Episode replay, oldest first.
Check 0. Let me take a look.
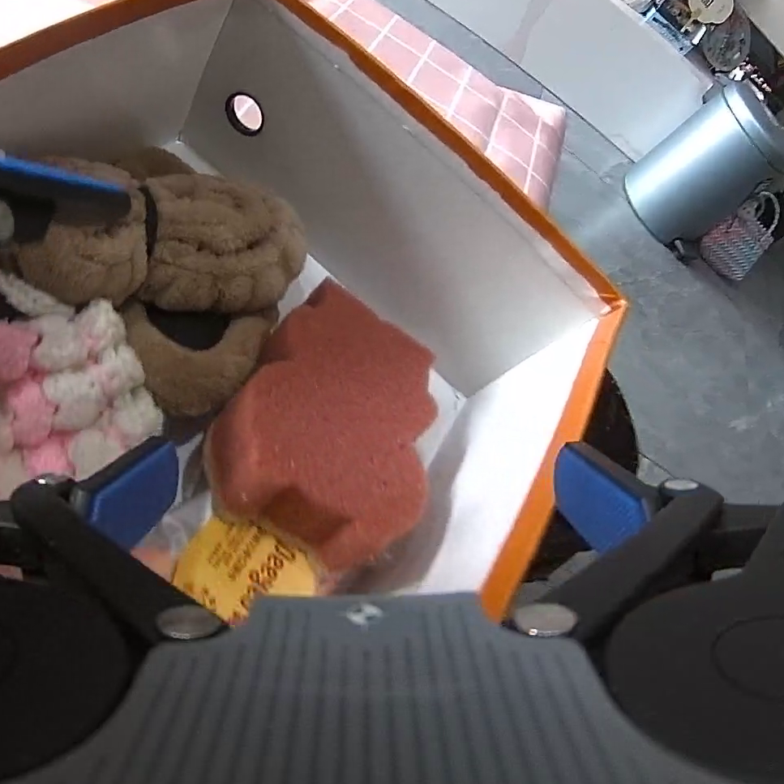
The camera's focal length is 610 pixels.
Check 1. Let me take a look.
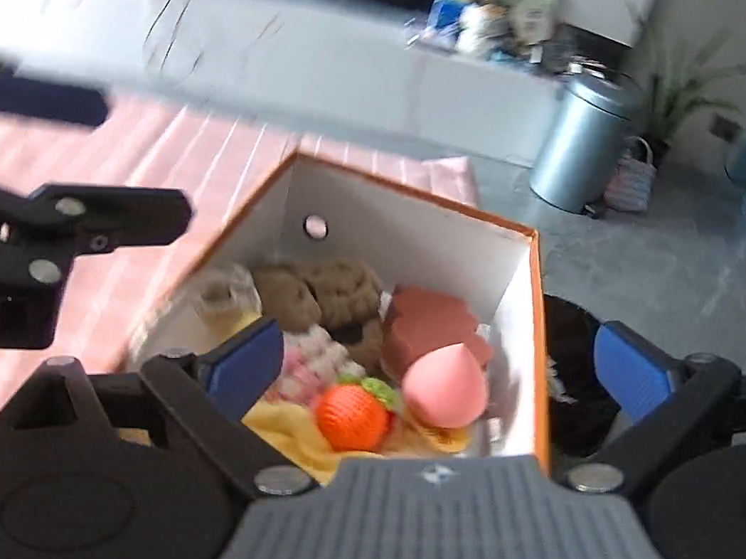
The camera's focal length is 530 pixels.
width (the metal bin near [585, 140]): 22.7 centimetres
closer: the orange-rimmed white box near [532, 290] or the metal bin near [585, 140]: the orange-rimmed white box
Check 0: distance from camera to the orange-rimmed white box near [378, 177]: 25.6 centimetres
